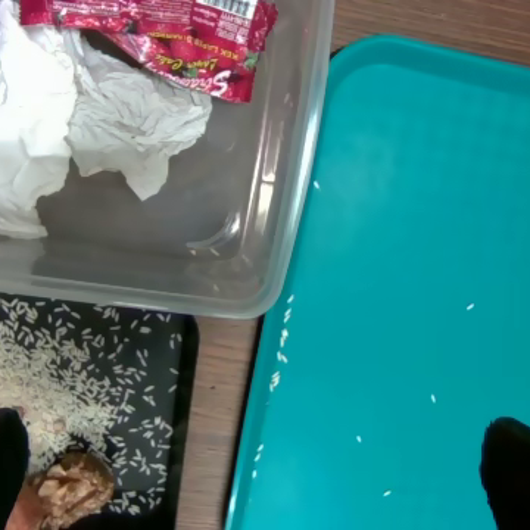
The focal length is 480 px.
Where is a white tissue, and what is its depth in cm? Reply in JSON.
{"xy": [142, 117], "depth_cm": 28.3}
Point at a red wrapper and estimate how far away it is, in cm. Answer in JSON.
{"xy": [193, 39], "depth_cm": 27.9}
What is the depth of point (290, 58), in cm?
30.5
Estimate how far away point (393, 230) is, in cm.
33.7
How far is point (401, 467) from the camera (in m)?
0.368
